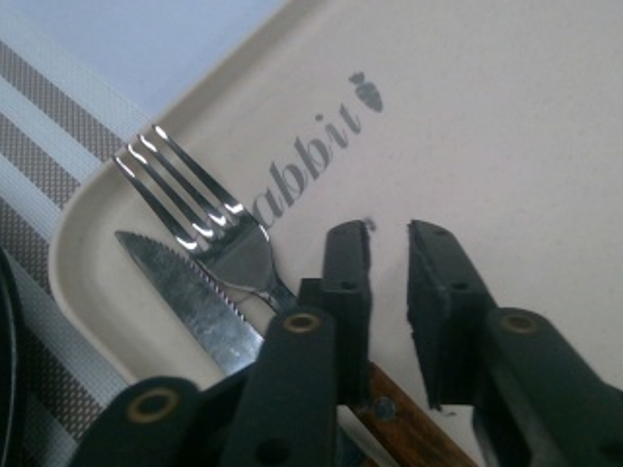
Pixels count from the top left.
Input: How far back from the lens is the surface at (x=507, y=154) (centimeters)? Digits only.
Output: 14.6
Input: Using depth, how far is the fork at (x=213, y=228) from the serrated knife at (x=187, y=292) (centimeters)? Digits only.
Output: 2.3
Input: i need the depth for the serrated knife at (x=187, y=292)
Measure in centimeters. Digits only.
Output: 14.0
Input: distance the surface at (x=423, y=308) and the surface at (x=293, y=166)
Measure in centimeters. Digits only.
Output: 8.3
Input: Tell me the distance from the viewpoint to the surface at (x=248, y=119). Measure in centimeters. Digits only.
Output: 16.2
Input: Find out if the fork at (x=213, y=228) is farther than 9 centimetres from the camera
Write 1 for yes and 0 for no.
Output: 1
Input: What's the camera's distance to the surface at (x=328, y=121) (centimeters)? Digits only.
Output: 15.8
